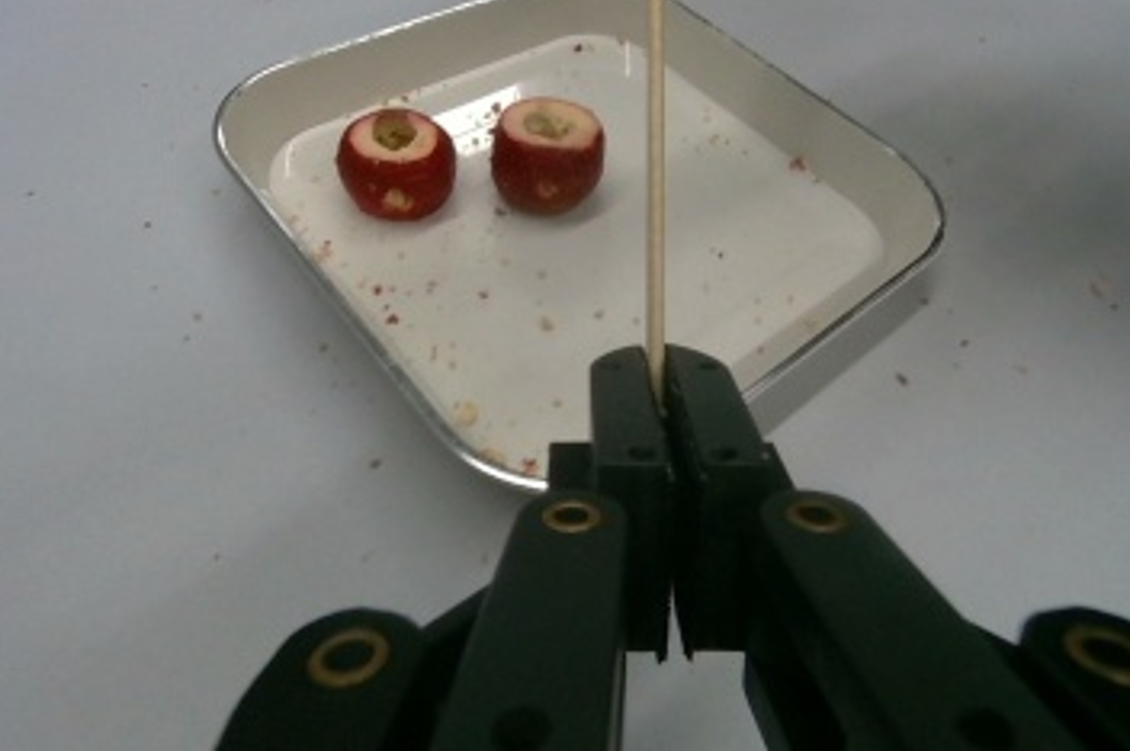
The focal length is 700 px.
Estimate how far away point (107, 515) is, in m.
0.133
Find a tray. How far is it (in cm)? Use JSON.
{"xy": [489, 293], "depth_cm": 17.0}
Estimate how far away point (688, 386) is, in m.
0.088
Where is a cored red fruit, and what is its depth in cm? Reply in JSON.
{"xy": [399, 155], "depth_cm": 16.9}
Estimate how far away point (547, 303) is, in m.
0.170
